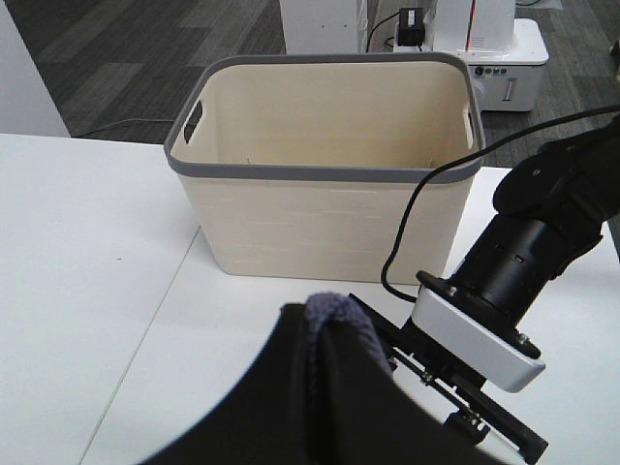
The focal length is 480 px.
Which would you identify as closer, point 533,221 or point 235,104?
point 533,221

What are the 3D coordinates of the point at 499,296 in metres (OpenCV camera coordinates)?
(0.140, 0.063, 0.352)

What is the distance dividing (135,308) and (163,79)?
2098mm

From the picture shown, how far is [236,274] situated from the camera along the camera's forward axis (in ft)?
2.185

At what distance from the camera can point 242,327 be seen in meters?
0.610

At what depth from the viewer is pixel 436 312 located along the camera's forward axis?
0.352 m

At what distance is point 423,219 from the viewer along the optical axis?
1.781 feet

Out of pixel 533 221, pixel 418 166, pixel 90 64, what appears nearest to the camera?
pixel 533 221

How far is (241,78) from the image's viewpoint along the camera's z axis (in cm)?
69.5

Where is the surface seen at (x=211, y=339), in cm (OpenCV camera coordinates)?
(-12.1, 16.1, 60.1)

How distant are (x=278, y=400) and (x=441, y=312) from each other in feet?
0.969

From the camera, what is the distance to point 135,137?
2.164 metres

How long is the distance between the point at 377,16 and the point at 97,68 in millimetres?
1608

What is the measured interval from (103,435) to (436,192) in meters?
0.449

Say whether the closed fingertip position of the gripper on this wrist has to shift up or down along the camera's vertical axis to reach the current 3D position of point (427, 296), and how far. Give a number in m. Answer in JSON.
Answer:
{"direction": "down", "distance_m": 0.031}

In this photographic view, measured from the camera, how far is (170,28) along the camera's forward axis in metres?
2.945

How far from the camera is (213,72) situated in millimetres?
672

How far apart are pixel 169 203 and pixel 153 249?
0.321 ft

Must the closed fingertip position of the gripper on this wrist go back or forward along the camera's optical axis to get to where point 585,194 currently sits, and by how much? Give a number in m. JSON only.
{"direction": "forward", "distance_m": 0.226}

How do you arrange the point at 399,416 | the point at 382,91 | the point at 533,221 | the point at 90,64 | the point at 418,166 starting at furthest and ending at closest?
1. the point at 90,64
2. the point at 418,166
3. the point at 382,91
4. the point at 533,221
5. the point at 399,416

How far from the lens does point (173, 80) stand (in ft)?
8.194

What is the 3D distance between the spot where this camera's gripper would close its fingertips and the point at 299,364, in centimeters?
3.3

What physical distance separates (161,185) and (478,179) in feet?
1.732

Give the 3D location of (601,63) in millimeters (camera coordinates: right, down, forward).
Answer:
(1419, -717, 2339)

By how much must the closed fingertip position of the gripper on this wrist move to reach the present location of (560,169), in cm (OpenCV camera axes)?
(18.6, -6.3, 23.5)

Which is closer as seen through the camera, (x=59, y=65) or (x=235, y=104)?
(x=235, y=104)
